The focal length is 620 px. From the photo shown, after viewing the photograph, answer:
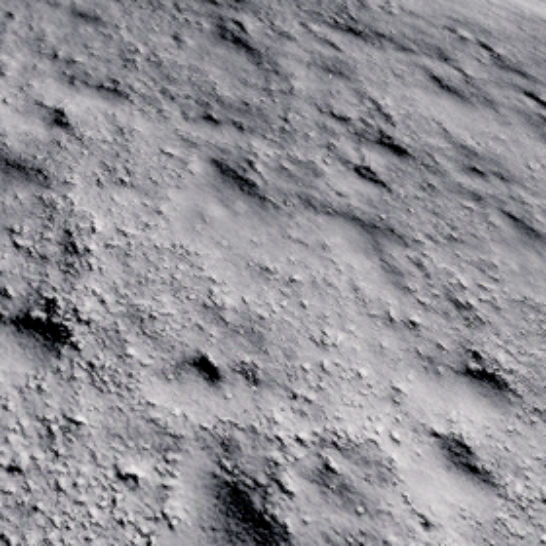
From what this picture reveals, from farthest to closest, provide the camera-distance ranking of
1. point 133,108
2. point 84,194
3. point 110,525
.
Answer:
point 133,108 → point 84,194 → point 110,525

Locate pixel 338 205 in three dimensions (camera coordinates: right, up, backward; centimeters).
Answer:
(82, 88, -772)

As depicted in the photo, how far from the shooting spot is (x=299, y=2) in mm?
12380

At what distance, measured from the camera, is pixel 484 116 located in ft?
35.5

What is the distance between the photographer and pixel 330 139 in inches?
348

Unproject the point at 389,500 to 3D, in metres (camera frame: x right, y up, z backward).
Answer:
(0.89, -1.67, -5.01)

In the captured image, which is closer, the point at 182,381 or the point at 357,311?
the point at 182,381

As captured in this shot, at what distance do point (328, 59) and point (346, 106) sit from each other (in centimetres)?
160

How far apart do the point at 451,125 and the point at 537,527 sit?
6.76 meters

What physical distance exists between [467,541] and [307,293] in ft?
8.44

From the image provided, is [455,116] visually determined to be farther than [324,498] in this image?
Yes

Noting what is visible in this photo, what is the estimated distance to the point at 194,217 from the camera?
6822mm

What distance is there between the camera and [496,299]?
721 cm

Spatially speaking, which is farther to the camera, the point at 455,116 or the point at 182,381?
the point at 455,116

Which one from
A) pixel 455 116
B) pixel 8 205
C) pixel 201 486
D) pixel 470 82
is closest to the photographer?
pixel 201 486

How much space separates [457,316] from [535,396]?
1.08 m

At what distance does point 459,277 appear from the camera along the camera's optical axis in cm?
732

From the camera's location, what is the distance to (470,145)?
9.86 m

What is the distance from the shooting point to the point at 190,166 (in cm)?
748

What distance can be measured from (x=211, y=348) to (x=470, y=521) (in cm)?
246

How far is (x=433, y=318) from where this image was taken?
669cm

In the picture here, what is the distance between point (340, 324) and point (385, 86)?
5880 mm

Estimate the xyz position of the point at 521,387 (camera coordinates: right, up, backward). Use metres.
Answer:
(2.46, -1.08, -6.32)
